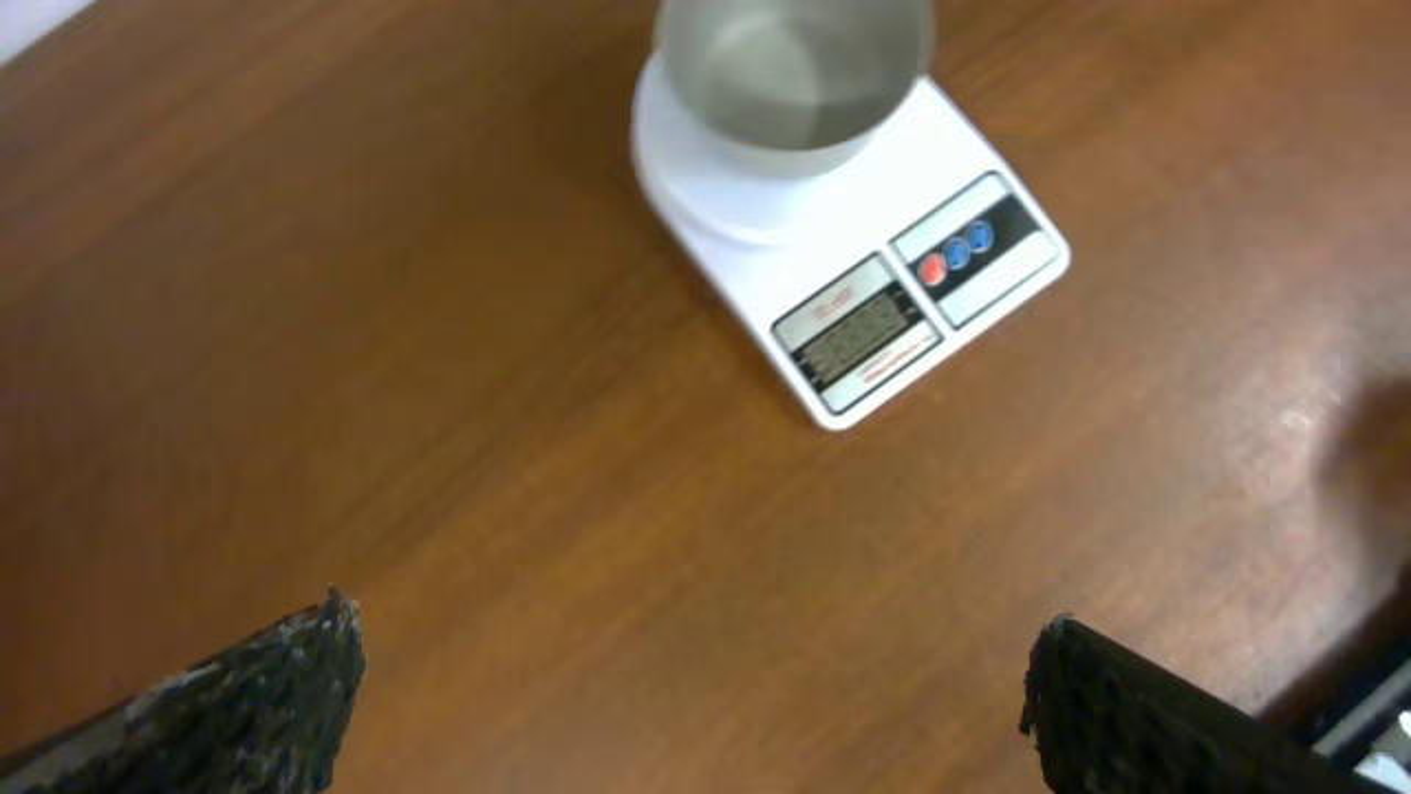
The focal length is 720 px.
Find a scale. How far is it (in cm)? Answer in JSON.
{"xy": [869, 261], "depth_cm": 35.4}
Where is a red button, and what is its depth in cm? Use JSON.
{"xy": [933, 265], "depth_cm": 35.4}
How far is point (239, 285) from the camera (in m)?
0.405
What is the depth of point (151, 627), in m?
0.369
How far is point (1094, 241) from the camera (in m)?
0.370
